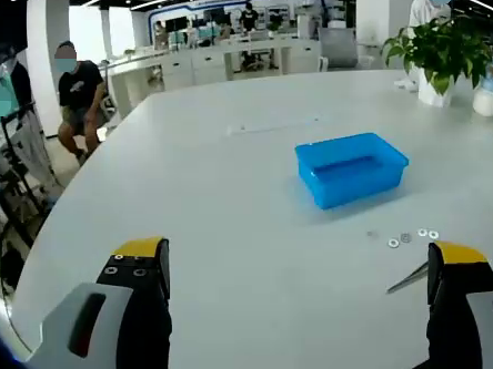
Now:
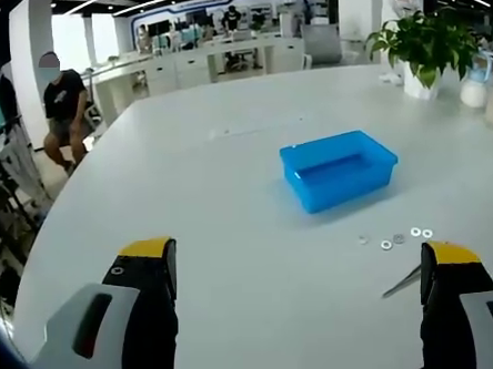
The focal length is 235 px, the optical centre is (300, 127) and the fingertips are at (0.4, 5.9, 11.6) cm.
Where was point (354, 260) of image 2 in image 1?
[362, 256]
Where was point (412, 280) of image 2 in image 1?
[417, 278]
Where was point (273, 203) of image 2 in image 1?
[285, 200]
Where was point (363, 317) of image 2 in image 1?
[367, 311]
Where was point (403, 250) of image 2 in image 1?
[410, 249]
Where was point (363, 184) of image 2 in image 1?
[374, 184]
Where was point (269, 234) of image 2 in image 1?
[280, 228]
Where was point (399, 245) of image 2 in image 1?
[406, 244]
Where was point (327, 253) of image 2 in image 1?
[335, 248]
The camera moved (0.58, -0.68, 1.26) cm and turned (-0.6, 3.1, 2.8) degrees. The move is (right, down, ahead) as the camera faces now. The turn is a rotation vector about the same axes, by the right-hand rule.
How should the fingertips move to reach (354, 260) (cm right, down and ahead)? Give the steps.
Match in image 1: (362, 256)
Lens distortion: too large to triangulate
Estimated depth ≈ 25.5 cm
Right of the camera ≈ 6.8 cm
Down from the camera ≈ 16.7 cm
From the fingertips = (right, down, depth) − fingertips = (6.8, 16.7, 25.5) − (0.4, 5.9, 11.6) = (6.4, 10.8, 13.9) cm
Between the fingers? no
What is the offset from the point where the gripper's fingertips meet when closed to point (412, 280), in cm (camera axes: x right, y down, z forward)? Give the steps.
Match in image 1: (417, 278)
Lens distortion: too large to triangulate
Estimated depth ≈ 21.5 cm
Right of the camera ≈ 13.5 cm
Down from the camera ≈ 18.5 cm
From the fingertips = (right, down, depth) − fingertips = (13.5, 18.5, 21.5) − (0.4, 5.9, 11.6) = (13.1, 12.6, 9.9) cm
Between the fingers? no
